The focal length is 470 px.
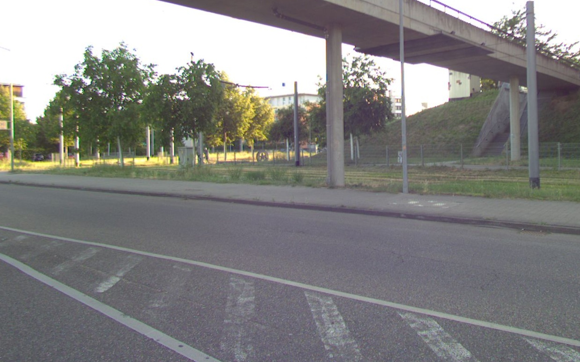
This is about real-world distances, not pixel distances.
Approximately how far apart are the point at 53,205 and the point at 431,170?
1923 cm

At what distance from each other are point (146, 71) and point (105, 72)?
2.31 meters

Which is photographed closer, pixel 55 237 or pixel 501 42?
pixel 55 237

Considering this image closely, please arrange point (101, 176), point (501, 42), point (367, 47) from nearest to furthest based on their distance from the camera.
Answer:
point (367, 47)
point (501, 42)
point (101, 176)

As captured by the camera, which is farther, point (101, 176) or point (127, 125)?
point (127, 125)

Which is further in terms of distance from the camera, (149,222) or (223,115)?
(223,115)

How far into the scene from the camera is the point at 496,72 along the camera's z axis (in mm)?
27703

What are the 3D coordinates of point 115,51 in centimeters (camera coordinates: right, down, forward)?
(-1023, -755, 2860)

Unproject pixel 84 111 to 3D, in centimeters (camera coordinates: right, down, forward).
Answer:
(-1212, -411, 2927)

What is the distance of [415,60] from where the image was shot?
23.7m

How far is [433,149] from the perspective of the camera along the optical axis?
38.4 m

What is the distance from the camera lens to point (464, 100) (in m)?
43.7

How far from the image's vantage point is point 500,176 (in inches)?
877

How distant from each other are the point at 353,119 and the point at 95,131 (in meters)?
16.8

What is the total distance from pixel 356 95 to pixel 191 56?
11446mm

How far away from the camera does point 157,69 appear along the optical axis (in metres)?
31.8

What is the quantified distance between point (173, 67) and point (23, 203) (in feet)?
36.6

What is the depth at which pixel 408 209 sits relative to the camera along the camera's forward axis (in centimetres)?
1117

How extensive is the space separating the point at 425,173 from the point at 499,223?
1682cm

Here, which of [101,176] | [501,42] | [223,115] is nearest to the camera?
[501,42]

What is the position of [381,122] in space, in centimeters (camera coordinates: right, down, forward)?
(656, -404, 3265)

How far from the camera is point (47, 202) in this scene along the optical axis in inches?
596

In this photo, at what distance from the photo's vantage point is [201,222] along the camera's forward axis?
1032 centimetres
